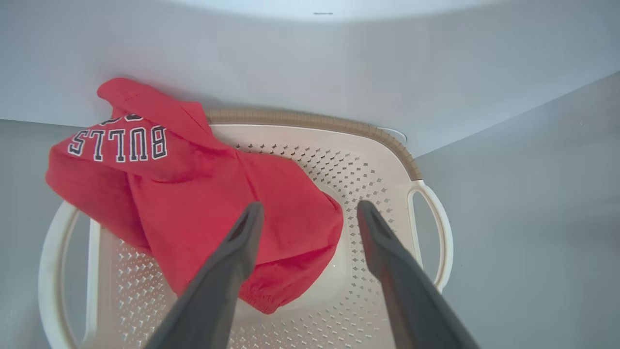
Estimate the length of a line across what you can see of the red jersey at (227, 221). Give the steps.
Actual size: about 26.3 cm
Edge pixels: (102, 123), (310, 286)
Apparent size = sqrt((310 - 102)^2 + (286 - 123)^2) = 264 px
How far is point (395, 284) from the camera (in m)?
0.066
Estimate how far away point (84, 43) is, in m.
0.146
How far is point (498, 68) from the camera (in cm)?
15.6
